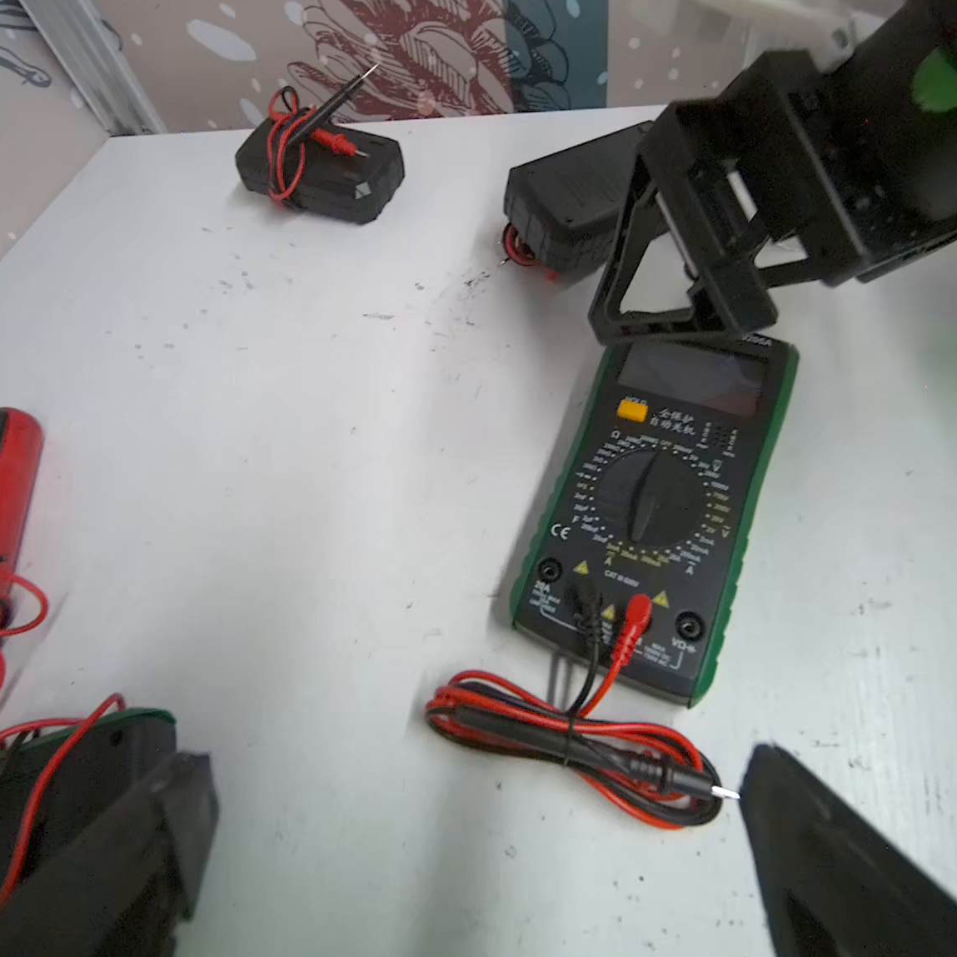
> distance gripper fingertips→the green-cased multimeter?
Approx. 0.157 meters
